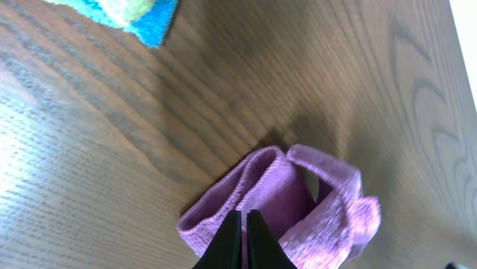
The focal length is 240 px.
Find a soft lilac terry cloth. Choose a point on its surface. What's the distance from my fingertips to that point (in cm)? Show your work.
Where the fingertips would meet: at (238, 221), depth ≈ 9.5 cm
Soft lilac terry cloth: at (325, 229), depth ≈ 15.0 cm
Ahead = object depth - fingertip depth = 15.0 - 9.5 = 5.5 cm
Right of the fingertips ≈ 5.3 cm
Down from the fingertips ≈ 2.4 cm
Straight-line distance = √(ahead² + right² + down²) = √(5.5² + 5.3² + 2.4²) = 8.0 cm
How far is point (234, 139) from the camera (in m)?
0.197
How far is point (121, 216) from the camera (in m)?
0.167
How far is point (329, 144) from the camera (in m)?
0.256
